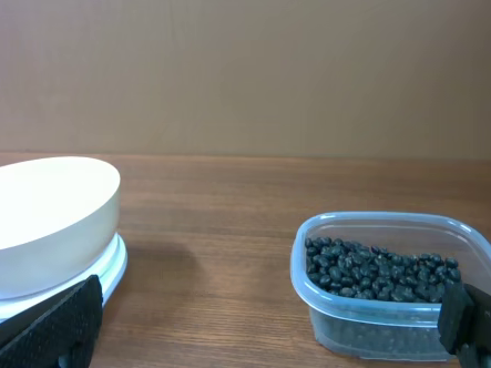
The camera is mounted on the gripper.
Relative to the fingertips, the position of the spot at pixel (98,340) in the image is lower.
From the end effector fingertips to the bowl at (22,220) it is 39.1 centimeters.
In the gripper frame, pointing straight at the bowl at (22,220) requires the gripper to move down.
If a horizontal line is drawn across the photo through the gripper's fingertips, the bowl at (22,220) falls above it.
